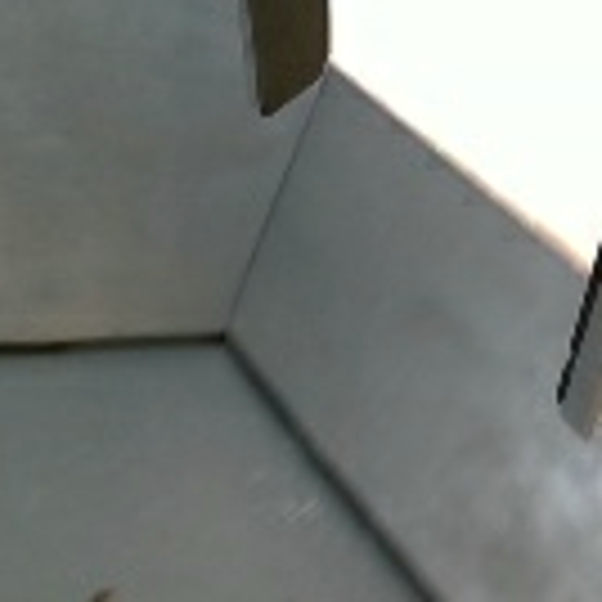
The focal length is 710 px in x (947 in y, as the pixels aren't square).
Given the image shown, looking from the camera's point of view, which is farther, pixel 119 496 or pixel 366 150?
pixel 366 150

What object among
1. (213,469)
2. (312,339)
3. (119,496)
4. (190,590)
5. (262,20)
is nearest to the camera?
(262,20)

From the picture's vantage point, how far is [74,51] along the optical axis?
46.7cm

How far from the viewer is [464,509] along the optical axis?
0.41 metres

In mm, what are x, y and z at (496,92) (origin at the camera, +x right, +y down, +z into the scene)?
(174, -139, 619)

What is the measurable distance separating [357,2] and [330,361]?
359 mm

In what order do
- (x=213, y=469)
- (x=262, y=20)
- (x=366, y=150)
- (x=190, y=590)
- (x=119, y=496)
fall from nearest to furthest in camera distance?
1. (x=262, y=20)
2. (x=190, y=590)
3. (x=119, y=496)
4. (x=213, y=469)
5. (x=366, y=150)

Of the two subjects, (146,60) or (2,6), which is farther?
(146,60)

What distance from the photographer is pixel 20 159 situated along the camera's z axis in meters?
0.43

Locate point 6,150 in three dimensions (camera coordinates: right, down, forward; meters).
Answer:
(-0.168, -0.065, 0.429)

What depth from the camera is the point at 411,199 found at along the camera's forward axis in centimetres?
54.0

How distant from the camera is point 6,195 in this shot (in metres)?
0.43

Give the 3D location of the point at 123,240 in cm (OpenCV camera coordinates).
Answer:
(-11.4, -2.9, 47.4)

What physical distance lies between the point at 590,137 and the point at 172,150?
13.02 inches

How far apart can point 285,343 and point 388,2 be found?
0.33m

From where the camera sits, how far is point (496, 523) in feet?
1.33

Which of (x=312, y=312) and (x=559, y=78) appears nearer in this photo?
(x=312, y=312)

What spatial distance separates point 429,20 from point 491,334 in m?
0.30

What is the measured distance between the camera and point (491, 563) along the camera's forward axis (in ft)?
1.30

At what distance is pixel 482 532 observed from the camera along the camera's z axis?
0.41 m

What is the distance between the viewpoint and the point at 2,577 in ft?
1.01

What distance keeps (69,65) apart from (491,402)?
0.31 meters
